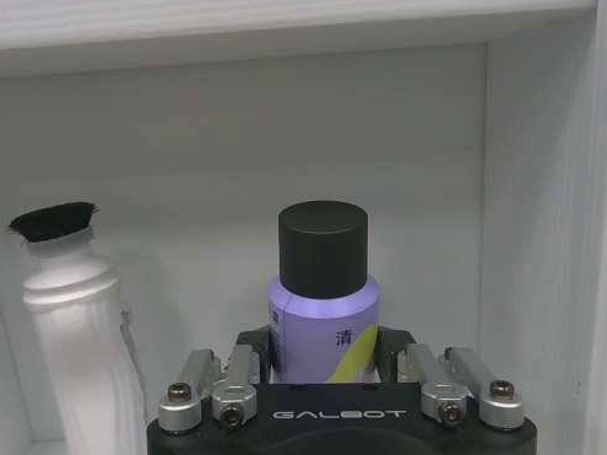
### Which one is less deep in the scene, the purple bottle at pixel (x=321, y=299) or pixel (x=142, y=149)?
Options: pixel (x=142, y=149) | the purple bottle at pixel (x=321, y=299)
the purple bottle at pixel (x=321, y=299)

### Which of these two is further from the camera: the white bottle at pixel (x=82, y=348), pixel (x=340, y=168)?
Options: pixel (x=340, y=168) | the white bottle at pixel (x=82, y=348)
pixel (x=340, y=168)

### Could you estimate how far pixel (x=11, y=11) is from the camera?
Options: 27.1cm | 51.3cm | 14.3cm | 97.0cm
14.3cm

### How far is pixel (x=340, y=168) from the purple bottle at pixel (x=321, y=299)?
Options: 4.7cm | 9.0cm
9.0cm

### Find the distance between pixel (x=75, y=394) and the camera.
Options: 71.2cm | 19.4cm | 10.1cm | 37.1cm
19.4cm

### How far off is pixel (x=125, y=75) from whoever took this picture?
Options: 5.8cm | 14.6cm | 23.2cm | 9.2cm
23.2cm

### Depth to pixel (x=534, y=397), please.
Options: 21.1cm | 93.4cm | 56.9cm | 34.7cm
21.1cm

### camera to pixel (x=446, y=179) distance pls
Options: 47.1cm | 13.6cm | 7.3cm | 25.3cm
25.3cm

